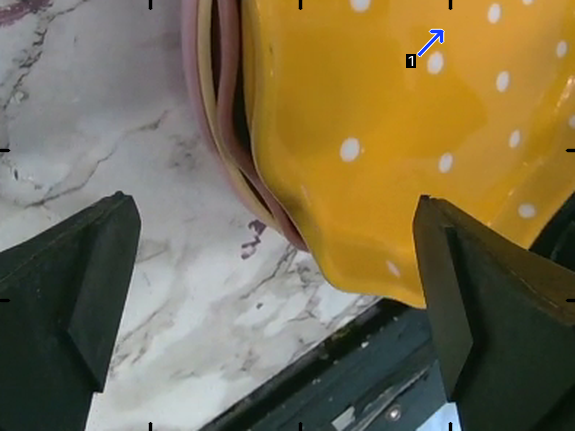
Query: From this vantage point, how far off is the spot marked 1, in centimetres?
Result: 19.6 centimetres
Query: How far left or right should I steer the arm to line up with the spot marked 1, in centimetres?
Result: right: 5.6 centimetres
